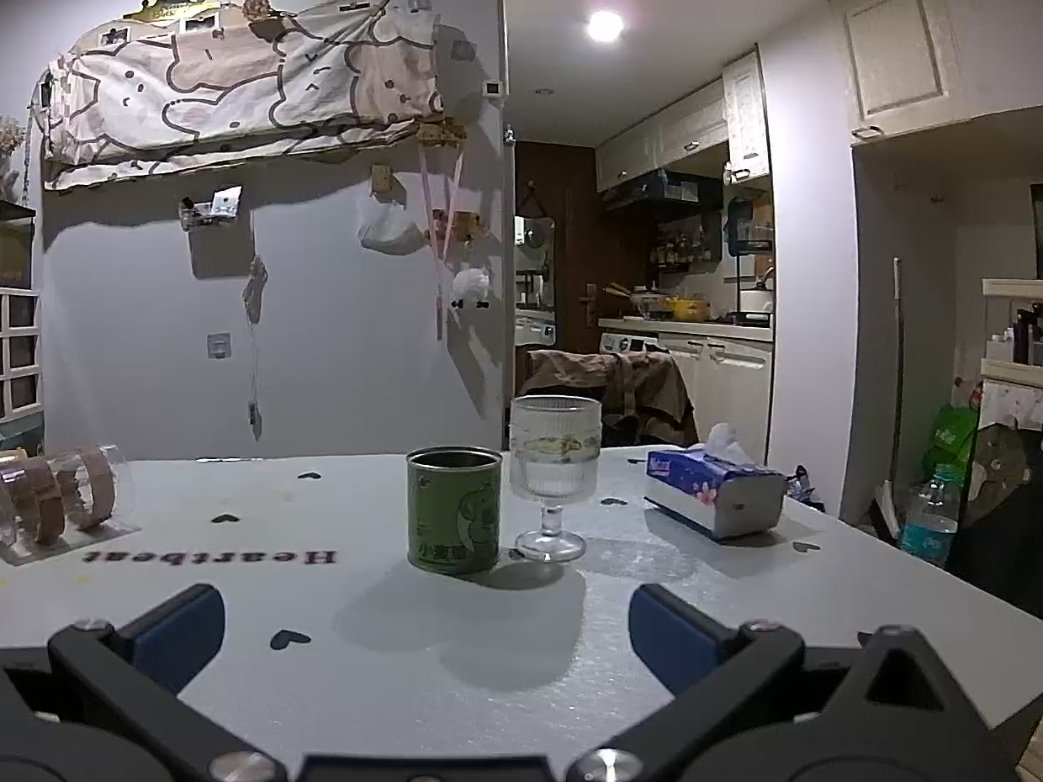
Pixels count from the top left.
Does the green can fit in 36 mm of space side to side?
no
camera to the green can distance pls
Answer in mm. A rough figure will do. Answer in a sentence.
Seen from the camera, the green can lies at a depth of 448 mm.
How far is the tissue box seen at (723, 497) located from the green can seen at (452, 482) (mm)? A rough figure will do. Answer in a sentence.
The real-world distance between the tissue box seen at (723, 497) and the green can seen at (452, 482) is approximately 237 mm.
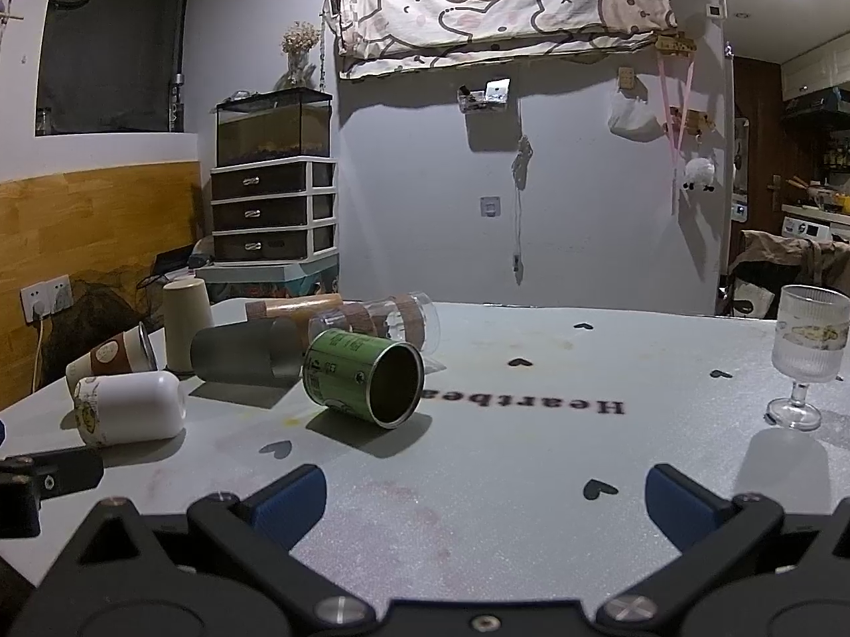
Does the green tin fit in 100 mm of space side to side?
yes
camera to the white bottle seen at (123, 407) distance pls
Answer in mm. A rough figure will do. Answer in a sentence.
Seen from the camera, the white bottle seen at (123, 407) lies at a depth of 330 mm.
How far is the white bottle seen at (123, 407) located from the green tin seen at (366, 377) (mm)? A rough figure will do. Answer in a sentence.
The real-world distance between the white bottle seen at (123, 407) and the green tin seen at (366, 377) is approximately 220 mm.
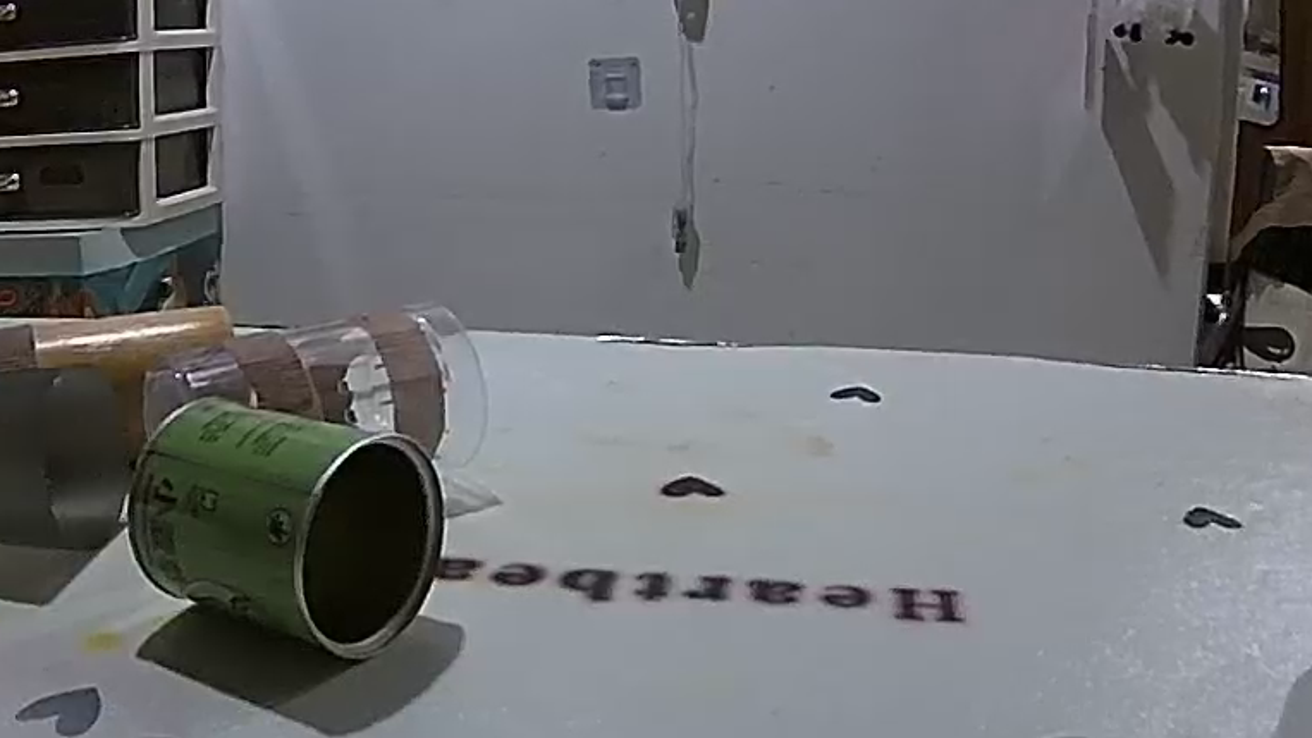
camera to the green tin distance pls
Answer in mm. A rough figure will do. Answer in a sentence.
Seen from the camera, the green tin lies at a depth of 378 mm.
